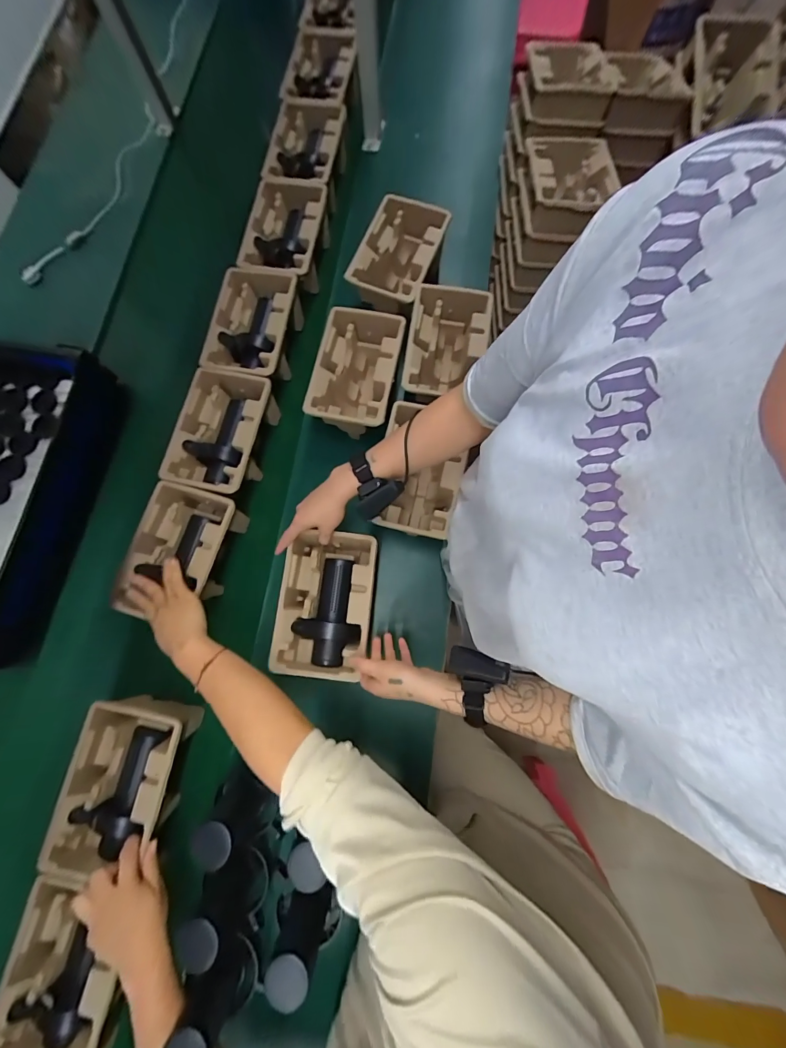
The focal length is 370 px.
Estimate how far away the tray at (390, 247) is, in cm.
76.9
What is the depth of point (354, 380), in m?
0.668
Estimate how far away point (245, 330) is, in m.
0.697
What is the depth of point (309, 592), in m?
0.572
